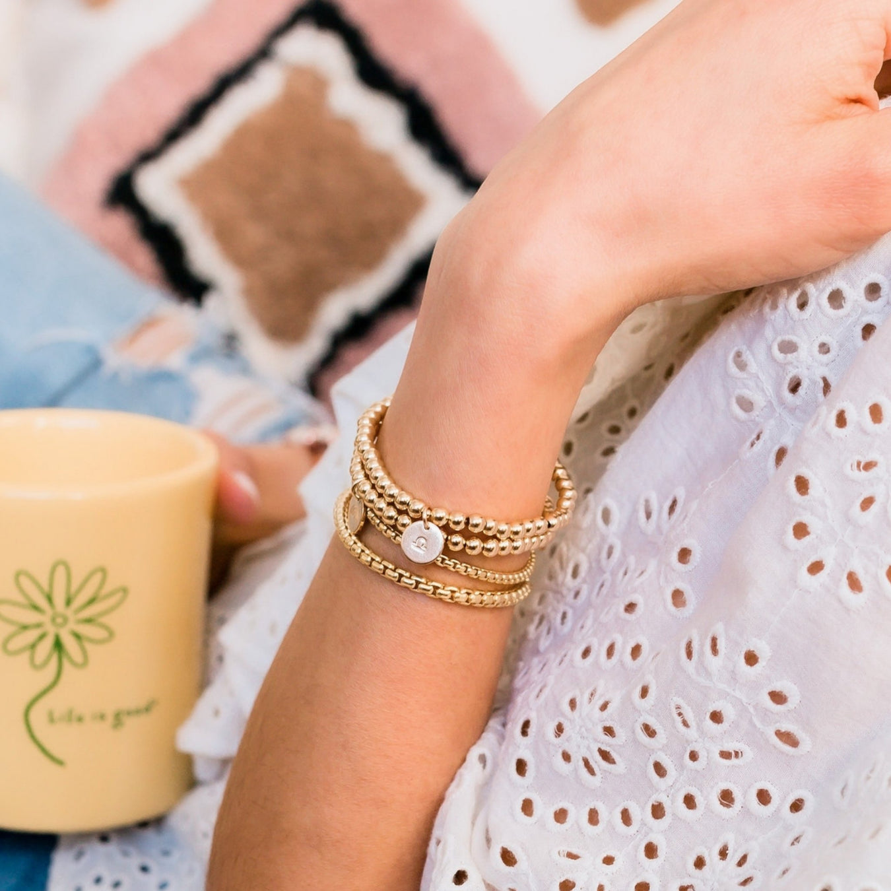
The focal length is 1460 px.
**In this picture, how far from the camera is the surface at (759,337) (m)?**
0.426 m

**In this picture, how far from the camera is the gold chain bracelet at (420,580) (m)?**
0.425 m

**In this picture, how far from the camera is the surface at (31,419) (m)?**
0.536 m

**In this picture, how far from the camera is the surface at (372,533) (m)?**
0.438 m

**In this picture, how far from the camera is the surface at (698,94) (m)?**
0.400 m

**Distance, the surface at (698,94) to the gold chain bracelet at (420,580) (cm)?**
15.8 cm

